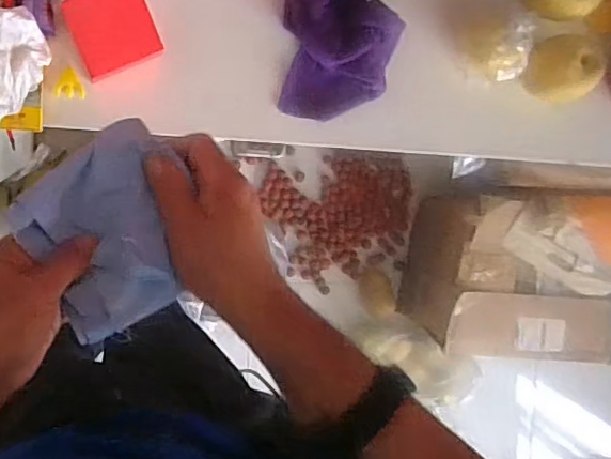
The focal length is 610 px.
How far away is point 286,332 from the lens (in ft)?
1.289

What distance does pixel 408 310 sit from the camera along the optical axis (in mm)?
1643

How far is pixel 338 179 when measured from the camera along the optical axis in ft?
5.122

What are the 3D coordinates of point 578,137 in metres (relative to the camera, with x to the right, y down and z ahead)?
(0.344, -0.124, 0.899)

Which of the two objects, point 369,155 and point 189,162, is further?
point 369,155

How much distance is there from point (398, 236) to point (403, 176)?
0.156m

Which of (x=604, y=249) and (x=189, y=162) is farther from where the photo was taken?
(x=604, y=249)

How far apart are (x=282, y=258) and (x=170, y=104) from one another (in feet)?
2.743

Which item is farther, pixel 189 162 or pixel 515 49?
pixel 515 49

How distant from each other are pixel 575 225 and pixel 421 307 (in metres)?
0.374

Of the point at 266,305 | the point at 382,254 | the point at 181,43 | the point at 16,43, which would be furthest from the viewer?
the point at 382,254

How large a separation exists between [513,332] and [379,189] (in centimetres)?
44.2

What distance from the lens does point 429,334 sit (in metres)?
1.555

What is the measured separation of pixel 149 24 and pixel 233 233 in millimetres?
345

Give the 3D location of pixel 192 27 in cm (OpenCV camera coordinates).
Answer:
(-13.4, -24.0, 69.9)

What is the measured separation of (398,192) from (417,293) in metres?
0.255

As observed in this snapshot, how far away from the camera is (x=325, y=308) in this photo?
1605mm

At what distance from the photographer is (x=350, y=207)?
1592 millimetres

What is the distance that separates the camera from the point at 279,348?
0.395 m

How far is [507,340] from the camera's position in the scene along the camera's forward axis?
5.194 ft

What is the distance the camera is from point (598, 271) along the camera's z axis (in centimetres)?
158.1

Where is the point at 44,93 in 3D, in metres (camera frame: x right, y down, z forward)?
(-0.292, -0.152, 0.630)

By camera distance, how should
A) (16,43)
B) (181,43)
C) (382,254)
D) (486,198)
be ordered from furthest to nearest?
1. (382,254)
2. (486,198)
3. (181,43)
4. (16,43)
